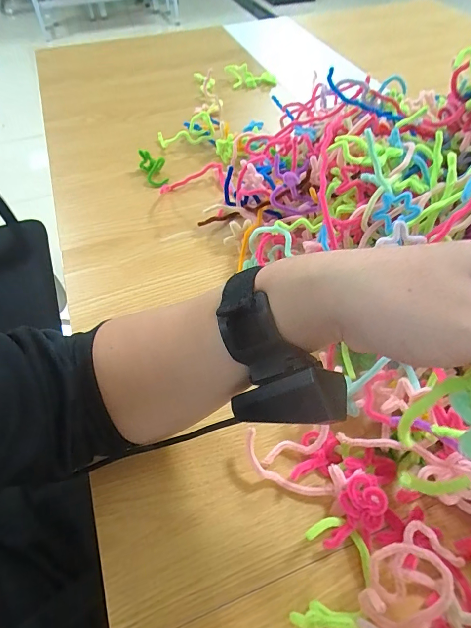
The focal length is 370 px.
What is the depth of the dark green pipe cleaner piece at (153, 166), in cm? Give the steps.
Edge pixels: (146, 150), (153, 188)
Real size ~ 6.3 cm
Apparent size = sqrt((153 - 146)**2 + (188 - 150)**2) = 39 px
Distance = focal length * real size / apparent size = 370 * 6.3 / 39 = 59.8 cm
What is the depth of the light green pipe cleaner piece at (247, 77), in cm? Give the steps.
Edge pixels: (232, 81), (276, 78)
Real size ~ 9.3 cm
Apparent size = sqrt((276 - 232)**2 + (81 - 78)**2) = 44 px
Distance = focal length * real size / apparent size = 370 * 9.3 / 44 = 78.2 cm
